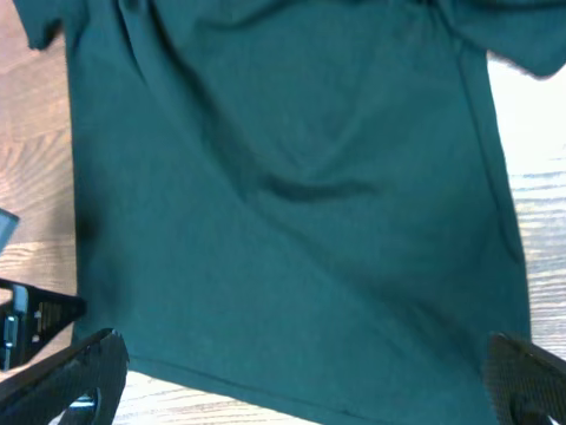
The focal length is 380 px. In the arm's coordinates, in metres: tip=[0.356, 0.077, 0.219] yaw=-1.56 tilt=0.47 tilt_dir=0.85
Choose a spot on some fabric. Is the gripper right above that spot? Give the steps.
Fabric: at (301, 263)
Where the gripper would land: (405, 223)
Gap right in the picture ≈ -0.089 m
Gap up in the picture ≈ -0.042 m
Picture right, in the arm's axes = (cos(yaw), sin(yaw)) = (cos(-1.56), sin(-1.56)) = (0.011, -1.000)
Picture up, in the arm's axes = (-sin(yaw), cos(yaw)) = (1.000, 0.011)
Move = gap right × picture right + gap up × picture up = -0.089 × (0.011, -1.000) + (-0.042) × (1.000, 0.011) = (-0.043, 0.089) m
Target = tip + move = (0.356, 0.077) + (-0.043, 0.089) = (0.313, 0.166) m
Distance to move = √((-0.043)² + 0.089²) = 0.099 m
Lined up (within 0.02 m)? 0.099 ≥ 0.02, so no
